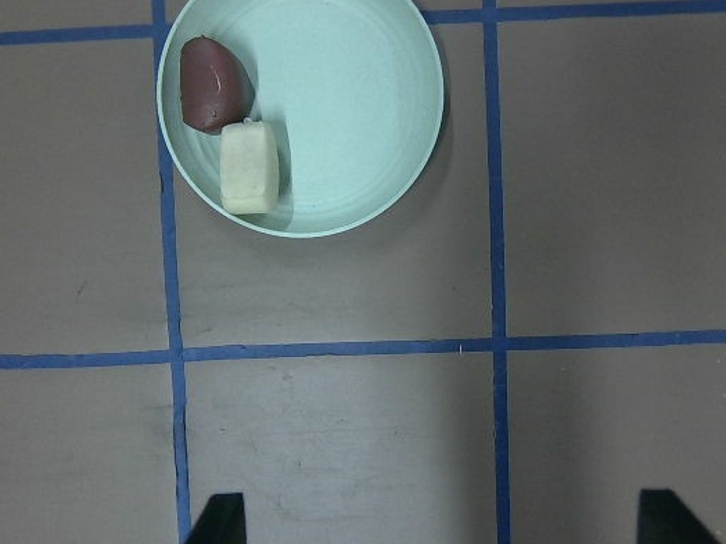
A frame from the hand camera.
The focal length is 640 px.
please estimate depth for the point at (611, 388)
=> 0.466 m.
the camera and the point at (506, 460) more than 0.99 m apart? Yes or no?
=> No.
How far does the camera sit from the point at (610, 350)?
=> 0.465 m.
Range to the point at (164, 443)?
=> 0.492 m.
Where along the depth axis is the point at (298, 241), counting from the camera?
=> 0.478 m.
